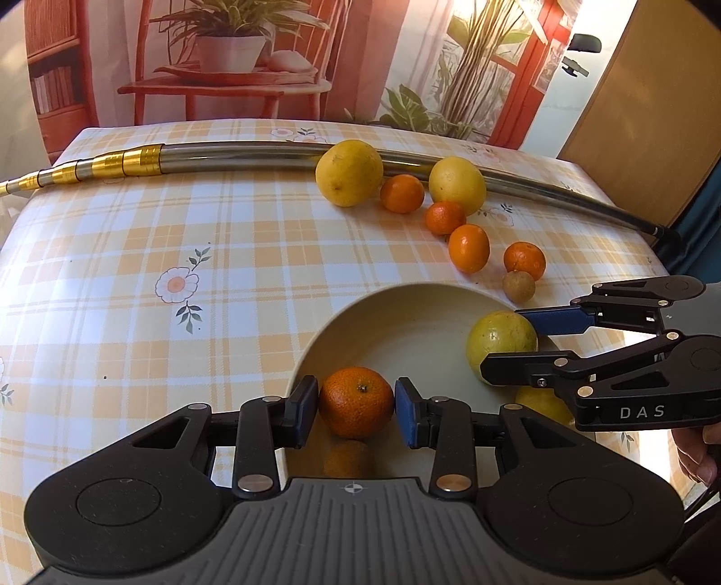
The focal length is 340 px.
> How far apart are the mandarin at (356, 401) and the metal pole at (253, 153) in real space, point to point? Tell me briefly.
Roughly 243 millimeters.
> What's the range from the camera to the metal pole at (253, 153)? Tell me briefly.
About 276 millimeters.
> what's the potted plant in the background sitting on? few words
on a reddish chair
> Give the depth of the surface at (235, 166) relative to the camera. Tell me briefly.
About 281 millimeters.
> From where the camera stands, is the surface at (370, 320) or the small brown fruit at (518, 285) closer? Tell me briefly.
The surface at (370, 320) is nearer the lens.
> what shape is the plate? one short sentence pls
The plate is round.
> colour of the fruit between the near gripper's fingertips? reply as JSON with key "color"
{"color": "orange"}
